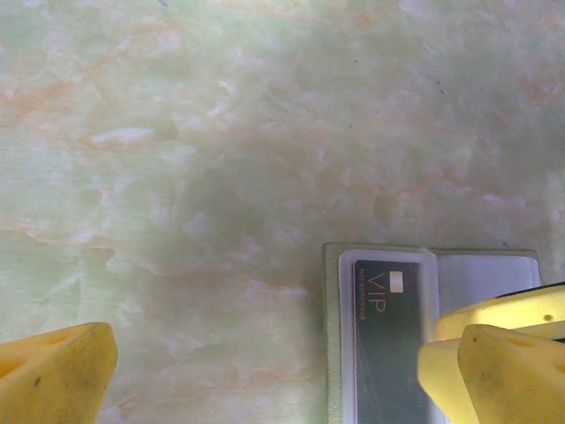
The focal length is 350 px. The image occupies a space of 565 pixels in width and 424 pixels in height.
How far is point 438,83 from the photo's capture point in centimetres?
24.2

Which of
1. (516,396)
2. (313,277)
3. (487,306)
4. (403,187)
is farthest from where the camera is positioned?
(403,187)

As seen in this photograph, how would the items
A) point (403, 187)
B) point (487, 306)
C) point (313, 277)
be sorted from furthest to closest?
point (403, 187) → point (313, 277) → point (487, 306)

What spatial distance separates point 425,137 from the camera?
0.23 m

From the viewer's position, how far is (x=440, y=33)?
0.25 m

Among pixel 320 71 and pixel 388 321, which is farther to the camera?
pixel 320 71

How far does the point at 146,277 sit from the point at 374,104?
17.3 centimetres

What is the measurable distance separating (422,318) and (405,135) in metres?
0.12

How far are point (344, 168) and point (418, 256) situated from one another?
2.62 inches

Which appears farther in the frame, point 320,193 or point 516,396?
point 320,193

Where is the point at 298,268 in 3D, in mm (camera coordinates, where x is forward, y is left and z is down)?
(192, -9, 31)

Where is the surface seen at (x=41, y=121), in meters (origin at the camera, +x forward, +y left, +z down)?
(0.175, 0.123, -0.046)

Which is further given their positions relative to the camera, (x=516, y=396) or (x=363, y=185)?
(x=363, y=185)

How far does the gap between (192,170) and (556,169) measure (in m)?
0.26

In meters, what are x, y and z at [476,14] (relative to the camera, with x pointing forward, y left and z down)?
(0.265, -0.150, -0.152)

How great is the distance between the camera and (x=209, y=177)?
0.19 metres

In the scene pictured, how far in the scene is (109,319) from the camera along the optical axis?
0.17 meters

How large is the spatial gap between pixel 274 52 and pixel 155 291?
0.16m

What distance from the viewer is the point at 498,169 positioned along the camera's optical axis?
24.0cm

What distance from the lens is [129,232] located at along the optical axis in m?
0.17

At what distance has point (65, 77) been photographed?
0.18m

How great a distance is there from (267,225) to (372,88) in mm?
117

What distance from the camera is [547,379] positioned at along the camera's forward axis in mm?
63
